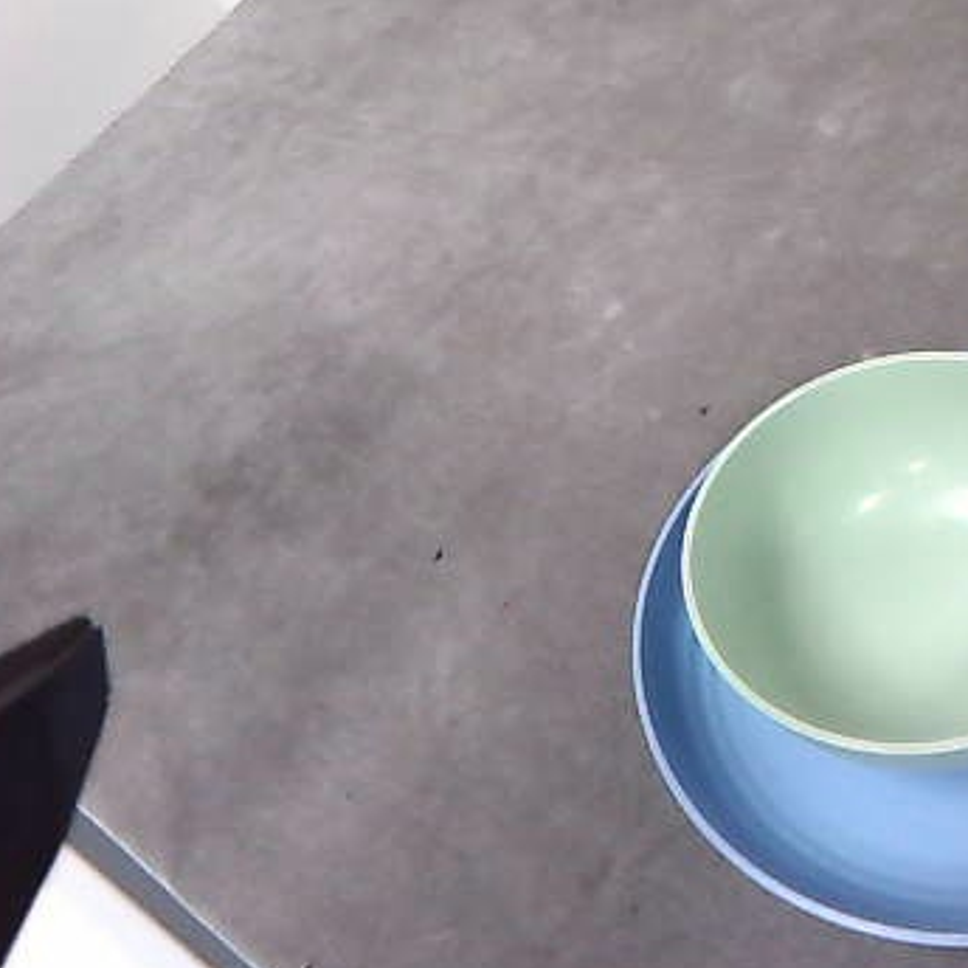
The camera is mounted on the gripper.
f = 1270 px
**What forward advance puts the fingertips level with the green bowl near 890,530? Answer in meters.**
0.273 m

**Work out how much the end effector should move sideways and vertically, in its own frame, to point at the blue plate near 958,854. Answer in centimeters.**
10.9 cm to the right and 19.2 cm down

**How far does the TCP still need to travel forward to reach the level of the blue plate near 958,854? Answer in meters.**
0.181 m

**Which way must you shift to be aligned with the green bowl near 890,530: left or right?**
Right

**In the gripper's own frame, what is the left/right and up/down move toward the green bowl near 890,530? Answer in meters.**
0.107 m to the right and 0.139 m down

